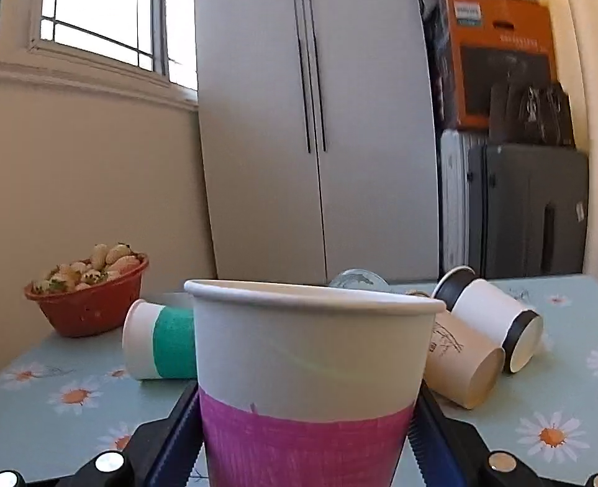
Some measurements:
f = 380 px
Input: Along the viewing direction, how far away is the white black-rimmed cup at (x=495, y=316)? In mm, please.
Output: 277 millimetres
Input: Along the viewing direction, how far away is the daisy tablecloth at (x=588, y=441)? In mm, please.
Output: 175 millimetres
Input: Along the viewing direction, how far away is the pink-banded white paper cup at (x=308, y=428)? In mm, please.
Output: 77 millimetres
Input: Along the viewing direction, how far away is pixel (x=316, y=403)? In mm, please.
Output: 77 millimetres
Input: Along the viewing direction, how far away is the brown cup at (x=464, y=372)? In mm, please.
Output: 227 millimetres
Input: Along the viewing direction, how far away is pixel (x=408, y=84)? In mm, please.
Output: 1466 millimetres
